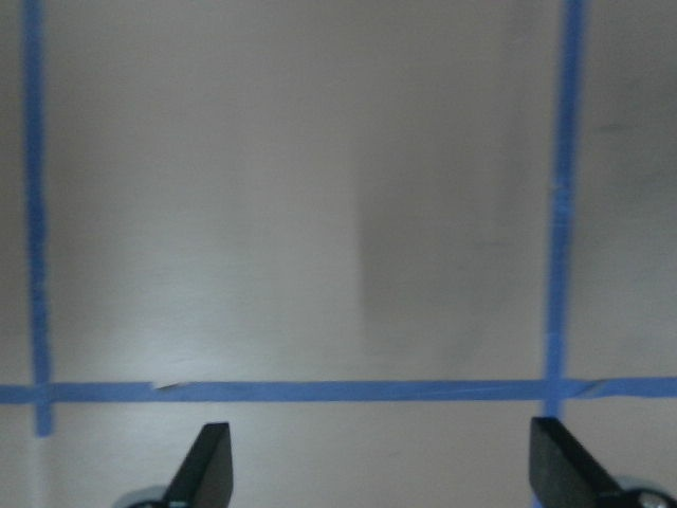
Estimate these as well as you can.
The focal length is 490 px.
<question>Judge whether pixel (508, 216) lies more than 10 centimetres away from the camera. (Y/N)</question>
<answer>Y</answer>
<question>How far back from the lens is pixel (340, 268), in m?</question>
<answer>0.235</answer>
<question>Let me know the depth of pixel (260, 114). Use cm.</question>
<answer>22.8</answer>
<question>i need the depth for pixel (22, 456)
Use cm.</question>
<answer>25.0</answer>
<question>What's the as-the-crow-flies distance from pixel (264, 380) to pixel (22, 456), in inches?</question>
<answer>5.2</answer>
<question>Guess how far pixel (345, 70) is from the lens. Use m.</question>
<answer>0.225</answer>
